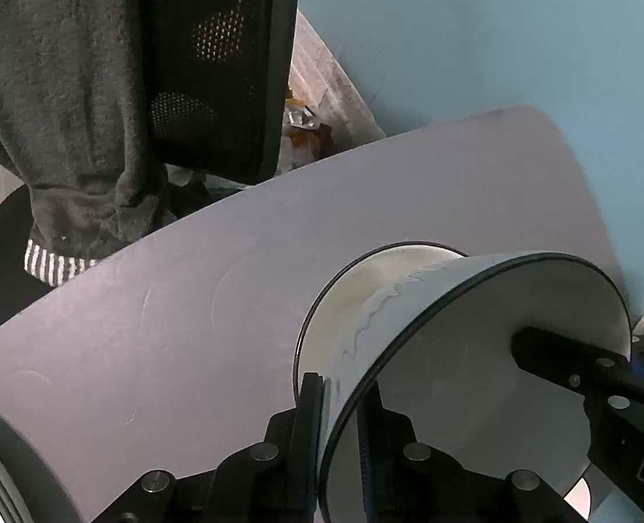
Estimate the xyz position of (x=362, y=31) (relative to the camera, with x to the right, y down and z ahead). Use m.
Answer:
(0.055, -0.341, 0.444)

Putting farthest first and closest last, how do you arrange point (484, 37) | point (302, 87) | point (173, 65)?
point (302, 87) → point (484, 37) → point (173, 65)

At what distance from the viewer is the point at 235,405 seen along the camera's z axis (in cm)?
17.3

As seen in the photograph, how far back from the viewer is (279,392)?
0.18 m

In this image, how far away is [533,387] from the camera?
0.395 ft

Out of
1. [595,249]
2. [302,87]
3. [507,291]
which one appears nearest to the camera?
[507,291]

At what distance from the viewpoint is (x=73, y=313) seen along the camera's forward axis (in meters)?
0.17

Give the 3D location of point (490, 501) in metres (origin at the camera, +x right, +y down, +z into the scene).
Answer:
(0.036, 0.051, 0.057)

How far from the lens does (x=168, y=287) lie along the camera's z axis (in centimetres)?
17.8

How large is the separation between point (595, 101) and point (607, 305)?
224mm

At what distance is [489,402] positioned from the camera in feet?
0.42

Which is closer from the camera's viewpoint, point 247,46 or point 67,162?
point 247,46

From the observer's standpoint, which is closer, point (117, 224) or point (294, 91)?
point (117, 224)

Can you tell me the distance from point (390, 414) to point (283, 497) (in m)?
0.04

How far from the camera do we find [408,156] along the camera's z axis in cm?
21.7

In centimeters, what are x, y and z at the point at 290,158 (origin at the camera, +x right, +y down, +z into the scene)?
(-6.1, -19.7, 65.8)

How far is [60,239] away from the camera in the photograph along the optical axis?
13.63 inches

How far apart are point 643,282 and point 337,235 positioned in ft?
0.92

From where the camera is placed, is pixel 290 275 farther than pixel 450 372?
Yes

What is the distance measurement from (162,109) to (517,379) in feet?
1.02

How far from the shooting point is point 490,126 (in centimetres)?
23.6

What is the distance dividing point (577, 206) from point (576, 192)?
0.044ft

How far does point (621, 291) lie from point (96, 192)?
0.55 metres
